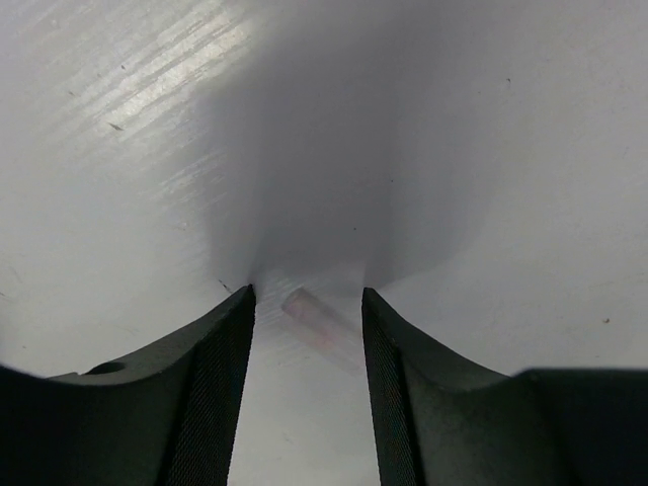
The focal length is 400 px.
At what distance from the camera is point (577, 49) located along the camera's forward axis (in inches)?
4.42

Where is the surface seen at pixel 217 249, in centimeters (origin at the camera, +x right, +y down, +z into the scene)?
(-3.7, 0.1, 13.9)

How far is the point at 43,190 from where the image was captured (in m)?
0.12

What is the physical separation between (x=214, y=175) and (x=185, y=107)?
0.02 metres

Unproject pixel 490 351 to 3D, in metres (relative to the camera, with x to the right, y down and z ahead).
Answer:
(0.075, 0.047, 0.176)

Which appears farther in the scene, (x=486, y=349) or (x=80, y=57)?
(x=486, y=349)

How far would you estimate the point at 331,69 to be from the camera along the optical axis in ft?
0.36

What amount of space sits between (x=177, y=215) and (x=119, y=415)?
0.288ft

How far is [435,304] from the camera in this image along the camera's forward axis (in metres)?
0.16

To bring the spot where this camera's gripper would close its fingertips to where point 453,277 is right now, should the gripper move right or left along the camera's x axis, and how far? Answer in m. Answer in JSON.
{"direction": "right", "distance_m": 0.056}

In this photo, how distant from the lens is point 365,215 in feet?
0.45

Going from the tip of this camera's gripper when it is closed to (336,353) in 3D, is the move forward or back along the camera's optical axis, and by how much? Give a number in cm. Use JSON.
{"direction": "forward", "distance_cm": 2.0}

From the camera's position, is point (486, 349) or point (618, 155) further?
point (486, 349)

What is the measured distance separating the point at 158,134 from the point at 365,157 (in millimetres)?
63

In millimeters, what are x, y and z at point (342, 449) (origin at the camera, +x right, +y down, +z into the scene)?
(11, 107, 206)

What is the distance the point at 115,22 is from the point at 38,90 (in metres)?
0.03

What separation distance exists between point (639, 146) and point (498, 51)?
62 mm

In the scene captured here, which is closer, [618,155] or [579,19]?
[579,19]

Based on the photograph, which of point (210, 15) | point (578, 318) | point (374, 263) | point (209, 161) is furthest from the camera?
point (578, 318)

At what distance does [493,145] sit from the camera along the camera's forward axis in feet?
0.41

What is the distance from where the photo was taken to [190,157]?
0.398ft

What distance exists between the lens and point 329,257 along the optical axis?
0.14 metres

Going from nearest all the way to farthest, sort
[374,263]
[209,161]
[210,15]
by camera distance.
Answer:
[210,15] < [209,161] < [374,263]

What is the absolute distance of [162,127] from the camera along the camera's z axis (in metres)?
0.12

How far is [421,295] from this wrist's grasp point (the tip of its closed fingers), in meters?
0.04

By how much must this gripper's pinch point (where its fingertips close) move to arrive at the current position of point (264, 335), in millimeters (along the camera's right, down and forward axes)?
(-18, 19, 12)
